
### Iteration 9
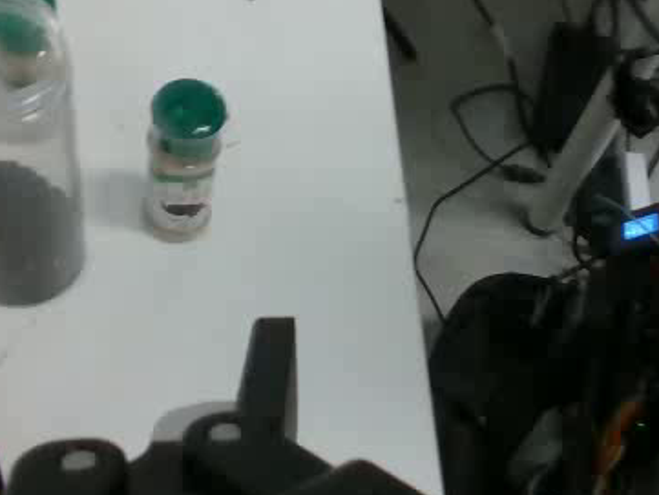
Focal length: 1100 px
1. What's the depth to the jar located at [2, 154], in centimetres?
45.9cm
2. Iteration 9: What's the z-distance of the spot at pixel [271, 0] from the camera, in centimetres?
71.0cm
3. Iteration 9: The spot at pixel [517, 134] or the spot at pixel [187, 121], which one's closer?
the spot at pixel [187, 121]

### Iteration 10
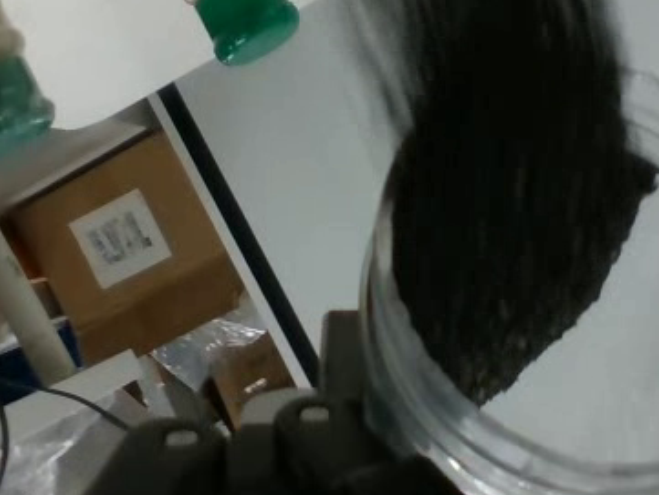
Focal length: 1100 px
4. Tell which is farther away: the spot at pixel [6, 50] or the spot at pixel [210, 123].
the spot at pixel [210, 123]
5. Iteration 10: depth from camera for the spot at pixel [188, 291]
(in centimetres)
131.8cm

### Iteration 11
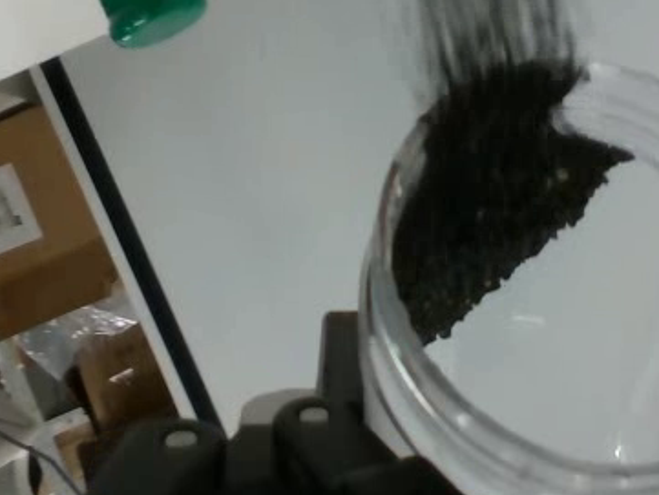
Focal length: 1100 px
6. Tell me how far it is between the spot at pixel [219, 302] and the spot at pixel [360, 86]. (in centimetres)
23.1cm
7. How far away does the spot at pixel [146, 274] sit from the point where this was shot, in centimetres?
94.0cm
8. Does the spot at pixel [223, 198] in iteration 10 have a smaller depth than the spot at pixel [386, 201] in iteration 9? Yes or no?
no
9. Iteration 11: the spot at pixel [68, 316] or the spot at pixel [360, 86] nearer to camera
the spot at pixel [360, 86]
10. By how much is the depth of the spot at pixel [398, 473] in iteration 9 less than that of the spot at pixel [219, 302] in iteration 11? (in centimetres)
42.7cm
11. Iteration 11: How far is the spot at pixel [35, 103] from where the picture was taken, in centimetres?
125.4cm
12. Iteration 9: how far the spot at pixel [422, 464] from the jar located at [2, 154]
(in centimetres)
26.3cm
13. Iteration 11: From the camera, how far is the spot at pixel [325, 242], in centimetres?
97.7cm
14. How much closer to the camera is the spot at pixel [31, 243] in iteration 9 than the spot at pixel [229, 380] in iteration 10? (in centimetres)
122.1cm
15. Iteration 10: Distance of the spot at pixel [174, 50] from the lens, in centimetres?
75.2cm
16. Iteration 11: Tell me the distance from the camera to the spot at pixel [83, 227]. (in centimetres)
125.3cm
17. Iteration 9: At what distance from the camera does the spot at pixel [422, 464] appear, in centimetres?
57.3cm
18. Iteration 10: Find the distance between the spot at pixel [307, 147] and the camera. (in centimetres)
101.4cm
